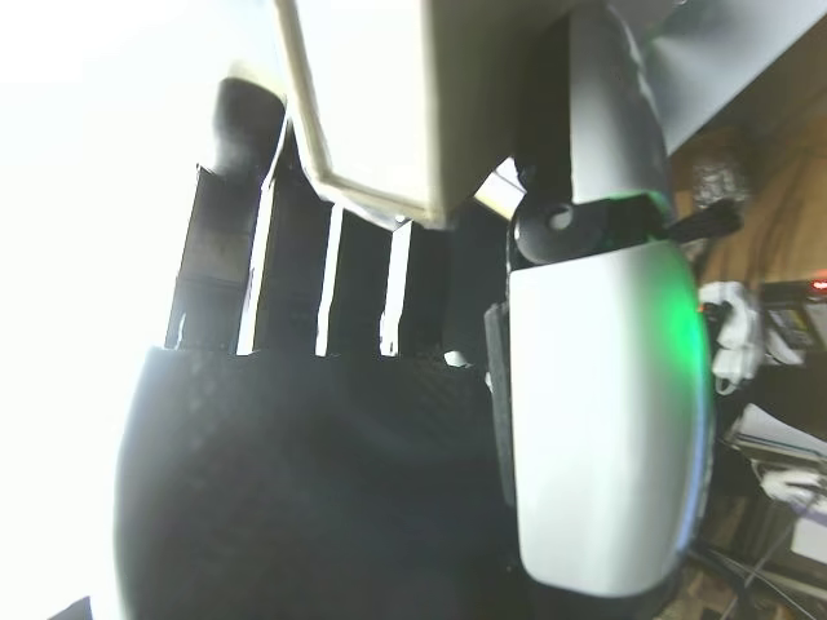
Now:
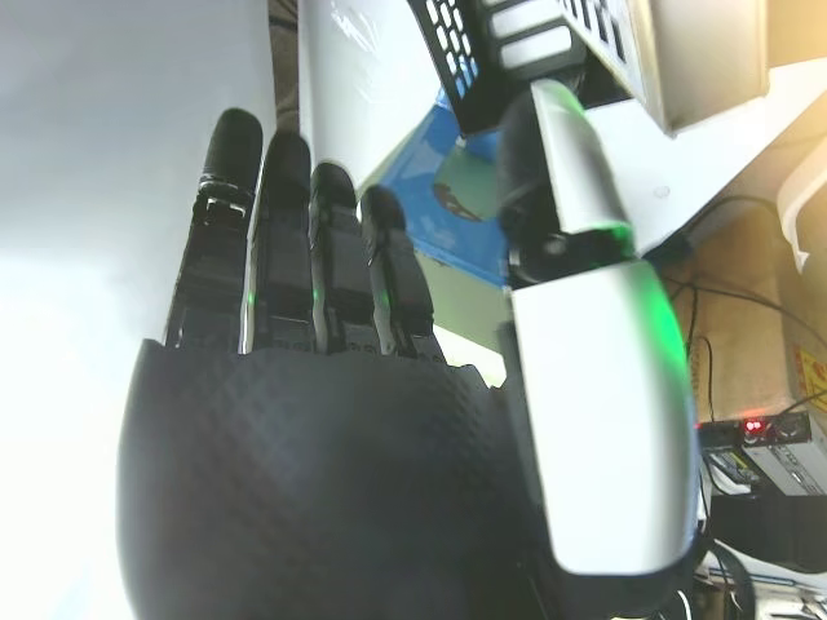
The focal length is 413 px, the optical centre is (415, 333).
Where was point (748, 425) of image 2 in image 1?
[816, 285]
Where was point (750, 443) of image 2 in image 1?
[813, 300]
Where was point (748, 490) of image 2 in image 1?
[801, 359]
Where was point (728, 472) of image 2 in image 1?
[784, 333]
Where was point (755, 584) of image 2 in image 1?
[778, 451]
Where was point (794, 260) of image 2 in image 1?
out of view
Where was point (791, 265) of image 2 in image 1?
out of view
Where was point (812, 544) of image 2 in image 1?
out of view
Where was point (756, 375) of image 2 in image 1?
out of view
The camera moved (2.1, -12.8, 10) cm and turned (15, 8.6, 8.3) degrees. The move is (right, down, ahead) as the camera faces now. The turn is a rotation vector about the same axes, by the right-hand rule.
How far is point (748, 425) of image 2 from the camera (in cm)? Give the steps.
Match in image 1: (816, 285)
Lens distortion: too large to triangulate
Depth by eye ≈ 60.2 cm
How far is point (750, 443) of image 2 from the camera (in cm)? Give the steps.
Match in image 1: (813, 300)
Lens distortion: too large to triangulate
Depth by eye ≈ 59.7 cm
